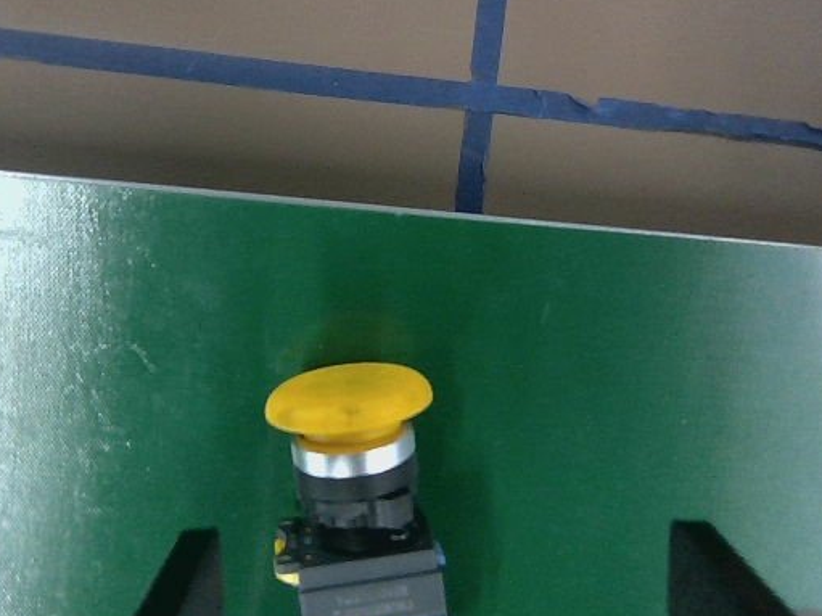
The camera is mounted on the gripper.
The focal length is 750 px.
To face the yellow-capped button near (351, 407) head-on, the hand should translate 1.9 centimetres left and 2.5 centimetres up.
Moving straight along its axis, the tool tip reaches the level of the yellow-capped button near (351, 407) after 1.6 centimetres.
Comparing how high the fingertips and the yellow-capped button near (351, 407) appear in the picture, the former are lower.
